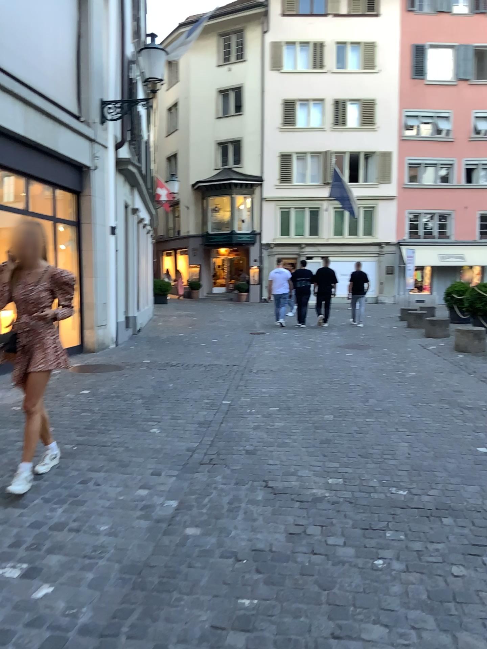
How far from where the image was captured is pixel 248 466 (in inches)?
148

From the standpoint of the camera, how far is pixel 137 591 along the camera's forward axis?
2.29 meters

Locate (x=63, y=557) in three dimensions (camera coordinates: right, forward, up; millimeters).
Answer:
(-851, 2557, -1143)

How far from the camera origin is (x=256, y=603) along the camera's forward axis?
219 centimetres

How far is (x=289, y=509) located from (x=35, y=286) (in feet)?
6.86

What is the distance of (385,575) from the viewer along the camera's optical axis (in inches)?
93.0

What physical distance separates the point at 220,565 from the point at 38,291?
2.04 m

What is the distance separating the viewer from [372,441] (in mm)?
4242

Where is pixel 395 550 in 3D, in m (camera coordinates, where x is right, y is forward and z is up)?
(0.74, 2.58, -1.12)

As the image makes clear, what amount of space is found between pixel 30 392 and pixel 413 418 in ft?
10.6

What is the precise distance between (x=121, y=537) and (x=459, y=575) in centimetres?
162

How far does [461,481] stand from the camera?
3416 mm

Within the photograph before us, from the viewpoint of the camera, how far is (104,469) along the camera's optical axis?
369 centimetres

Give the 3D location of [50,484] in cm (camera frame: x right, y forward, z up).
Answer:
(-122, 341, -106)

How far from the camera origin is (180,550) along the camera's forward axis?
2633 mm

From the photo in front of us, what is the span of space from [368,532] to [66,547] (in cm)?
152

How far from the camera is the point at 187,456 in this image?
397 centimetres
